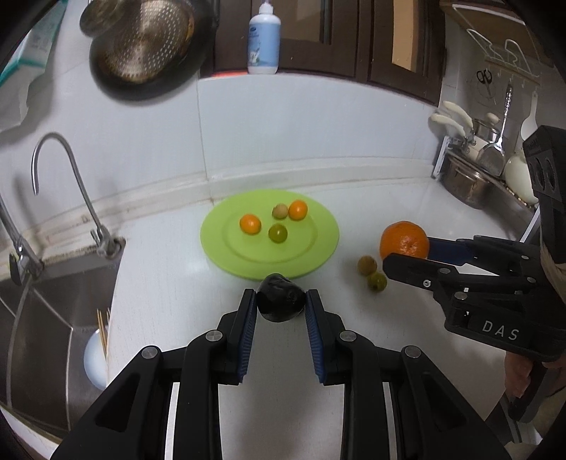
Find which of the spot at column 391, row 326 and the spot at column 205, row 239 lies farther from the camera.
spot at column 205, row 239
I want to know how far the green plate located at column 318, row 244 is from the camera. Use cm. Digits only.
32.4
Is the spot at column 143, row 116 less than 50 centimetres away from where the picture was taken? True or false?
True
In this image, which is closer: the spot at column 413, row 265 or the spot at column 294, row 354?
spot at column 413, row 265
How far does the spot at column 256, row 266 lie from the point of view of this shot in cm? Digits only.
29.0
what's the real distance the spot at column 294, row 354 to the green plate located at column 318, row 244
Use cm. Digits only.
16.7
